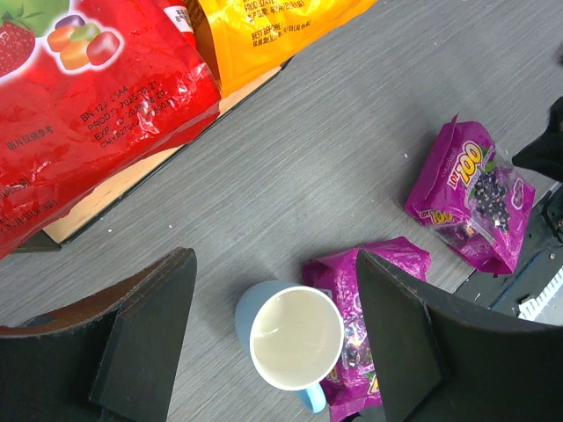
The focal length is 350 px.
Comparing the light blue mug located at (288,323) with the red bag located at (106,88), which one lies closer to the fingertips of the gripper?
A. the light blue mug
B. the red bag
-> B
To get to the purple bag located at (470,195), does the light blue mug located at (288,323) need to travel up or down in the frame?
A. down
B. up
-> B
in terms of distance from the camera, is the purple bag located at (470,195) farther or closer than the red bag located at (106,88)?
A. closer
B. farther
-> B
